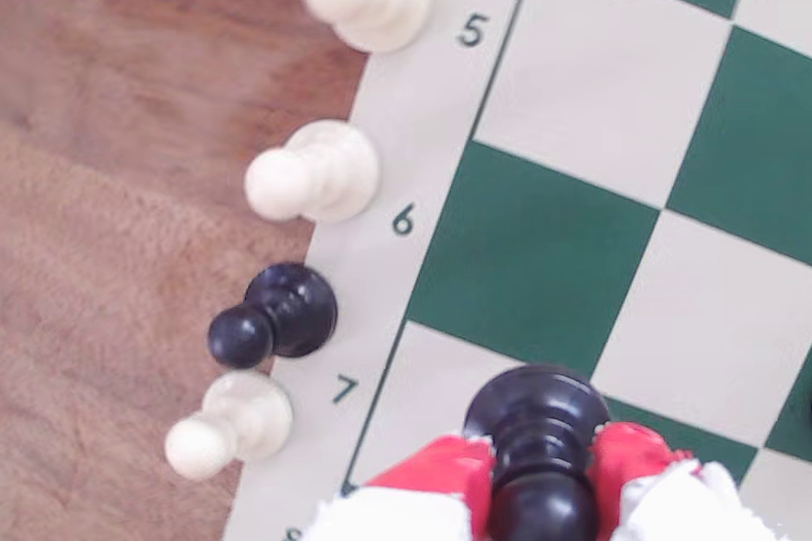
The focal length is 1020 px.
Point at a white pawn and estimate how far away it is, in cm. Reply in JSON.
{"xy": [238, 429], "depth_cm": 18.5}
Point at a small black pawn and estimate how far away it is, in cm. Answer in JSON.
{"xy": [537, 407], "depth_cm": 11.9}
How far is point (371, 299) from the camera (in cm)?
18.8
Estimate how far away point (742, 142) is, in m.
0.179
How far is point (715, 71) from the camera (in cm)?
17.7
